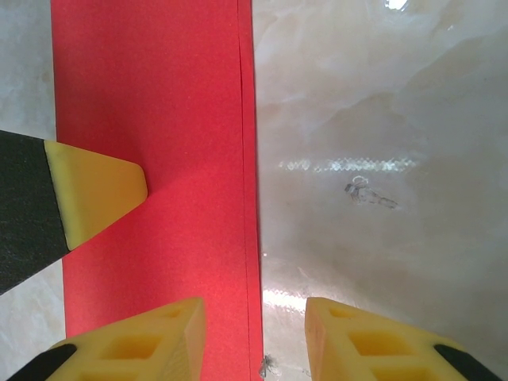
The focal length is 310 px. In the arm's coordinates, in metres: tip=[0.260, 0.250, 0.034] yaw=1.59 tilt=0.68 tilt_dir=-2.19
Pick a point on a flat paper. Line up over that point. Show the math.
Flat paper: pixel (159, 88)
Going straight down, the gripper lands at: (293, 286)
Gap right in the image ≈ -0.064 m
Gap up in the image ≈ 0.080 m
Image right, in the arm's axes = (cos(yaw), sin(yaw)) = (cos(1.59), sin(1.59)) = (-0.019, 1.000)
Image up, in the arm's axes = (-sin(yaw), cos(yaw)) = (-1.000, -0.019)
Move = gap right × image right + gap up × image up = -0.064 × (-0.019, 1.000) + 0.080 × (-1.000, -0.019) = (-0.079, -0.066) m
New position = tip + move = (0.260, 0.250) + (-0.079, -0.066) = (0.181, 0.184) m
Distance to move = √((-0.079)² + (-0.066)²) = 0.103 m
Lined up before the move (within 0.02 m)? 0.103 ≥ 0.02, so no
